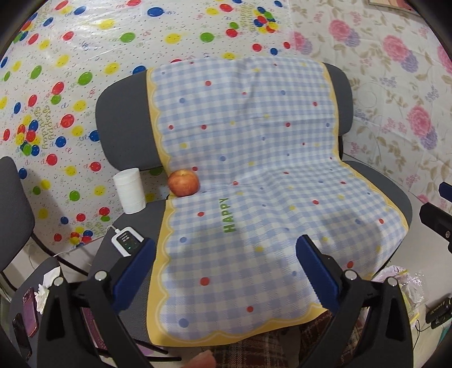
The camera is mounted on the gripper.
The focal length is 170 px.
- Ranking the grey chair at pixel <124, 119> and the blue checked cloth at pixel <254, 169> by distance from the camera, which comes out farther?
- Probably the blue checked cloth.
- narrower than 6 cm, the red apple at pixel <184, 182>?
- No
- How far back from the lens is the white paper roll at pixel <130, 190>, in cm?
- The camera is 39.3 cm from the white paper roll at pixel <130, 190>.
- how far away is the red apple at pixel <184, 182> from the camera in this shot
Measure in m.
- Looks like 0.432 m.
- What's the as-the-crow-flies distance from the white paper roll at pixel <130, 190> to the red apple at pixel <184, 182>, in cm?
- Looks like 14.2 cm.
